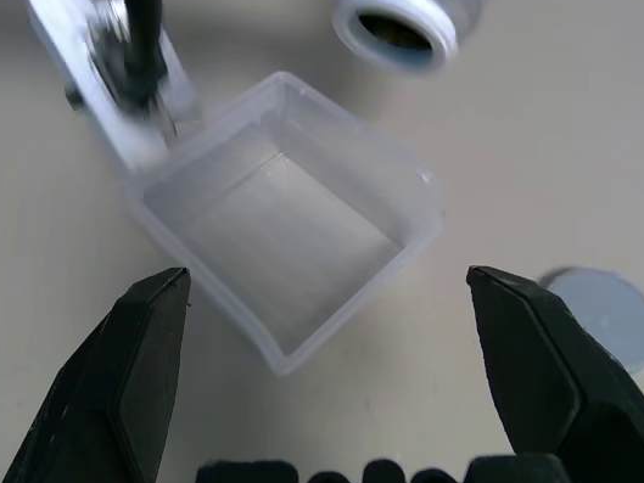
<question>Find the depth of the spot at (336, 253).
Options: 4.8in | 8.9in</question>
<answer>8.9in</answer>
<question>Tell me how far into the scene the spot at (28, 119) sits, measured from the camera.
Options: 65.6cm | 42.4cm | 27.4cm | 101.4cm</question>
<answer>27.4cm</answer>
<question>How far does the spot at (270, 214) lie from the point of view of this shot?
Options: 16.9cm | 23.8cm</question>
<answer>23.8cm</answer>
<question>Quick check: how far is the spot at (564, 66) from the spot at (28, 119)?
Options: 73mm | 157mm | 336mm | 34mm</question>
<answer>336mm</answer>
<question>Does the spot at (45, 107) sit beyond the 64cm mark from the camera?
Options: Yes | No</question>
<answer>No</answer>
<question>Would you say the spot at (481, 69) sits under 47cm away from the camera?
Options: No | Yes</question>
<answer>Yes</answer>
